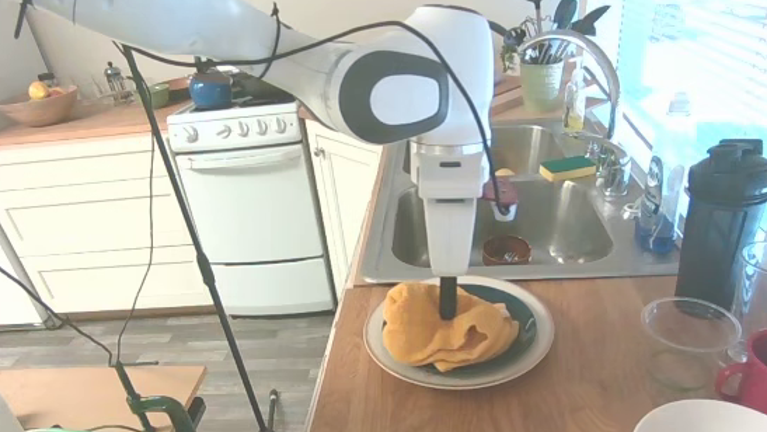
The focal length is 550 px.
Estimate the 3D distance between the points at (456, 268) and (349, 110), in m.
0.186
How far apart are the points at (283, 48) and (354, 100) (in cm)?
12.6
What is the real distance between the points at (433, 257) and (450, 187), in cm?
7.2
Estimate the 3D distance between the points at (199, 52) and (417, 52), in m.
0.203
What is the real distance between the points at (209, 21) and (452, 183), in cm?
26.2
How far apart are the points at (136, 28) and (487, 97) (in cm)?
32.3
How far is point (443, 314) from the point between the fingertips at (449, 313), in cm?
1.0
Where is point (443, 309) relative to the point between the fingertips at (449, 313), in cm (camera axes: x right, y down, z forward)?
-0.8, -0.6, -1.2
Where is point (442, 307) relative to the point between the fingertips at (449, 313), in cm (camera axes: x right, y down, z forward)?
-1.0, -0.8, -1.3
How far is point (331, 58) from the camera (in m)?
0.568
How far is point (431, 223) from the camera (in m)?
0.547
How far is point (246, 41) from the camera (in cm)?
54.9
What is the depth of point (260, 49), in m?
0.560
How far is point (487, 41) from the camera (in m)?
0.536
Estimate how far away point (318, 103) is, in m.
0.582
